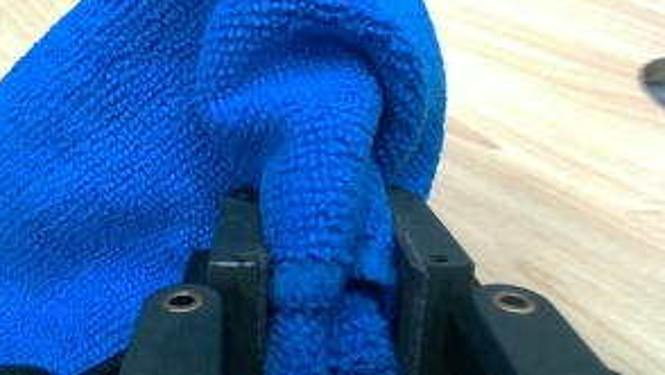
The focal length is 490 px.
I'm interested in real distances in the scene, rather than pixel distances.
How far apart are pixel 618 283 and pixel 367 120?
0.173 m

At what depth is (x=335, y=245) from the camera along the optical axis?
0.080 m

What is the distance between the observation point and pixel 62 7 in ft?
0.994

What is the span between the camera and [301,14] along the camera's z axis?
0.285ft

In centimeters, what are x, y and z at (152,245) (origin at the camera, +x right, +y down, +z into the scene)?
(-4.2, 1.3, 11.1)

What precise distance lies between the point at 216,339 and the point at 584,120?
0.842 feet

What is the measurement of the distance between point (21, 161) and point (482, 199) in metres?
0.191

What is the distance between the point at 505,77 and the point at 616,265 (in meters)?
0.116

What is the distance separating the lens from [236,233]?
0.273ft

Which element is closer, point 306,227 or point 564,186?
point 306,227

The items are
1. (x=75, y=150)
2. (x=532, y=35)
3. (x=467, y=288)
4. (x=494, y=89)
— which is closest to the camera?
(x=467, y=288)

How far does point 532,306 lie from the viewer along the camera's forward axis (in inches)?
2.80

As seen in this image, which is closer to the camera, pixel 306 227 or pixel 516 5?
pixel 306 227

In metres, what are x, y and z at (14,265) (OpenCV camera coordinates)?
(-0.076, 0.019, 0.109)

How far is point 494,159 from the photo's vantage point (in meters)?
0.248

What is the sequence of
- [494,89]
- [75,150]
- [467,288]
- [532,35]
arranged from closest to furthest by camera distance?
[467,288] < [75,150] < [494,89] < [532,35]

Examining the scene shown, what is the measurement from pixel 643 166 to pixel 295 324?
0.233 meters

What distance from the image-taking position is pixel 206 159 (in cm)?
10.3

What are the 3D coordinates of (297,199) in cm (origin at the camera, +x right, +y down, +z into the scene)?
(-0.6, 0.2, 8.2)

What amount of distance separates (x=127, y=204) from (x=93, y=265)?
0.020m

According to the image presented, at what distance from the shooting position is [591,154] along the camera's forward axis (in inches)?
9.98

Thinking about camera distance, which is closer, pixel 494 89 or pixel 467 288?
pixel 467 288

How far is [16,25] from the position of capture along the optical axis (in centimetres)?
29.0
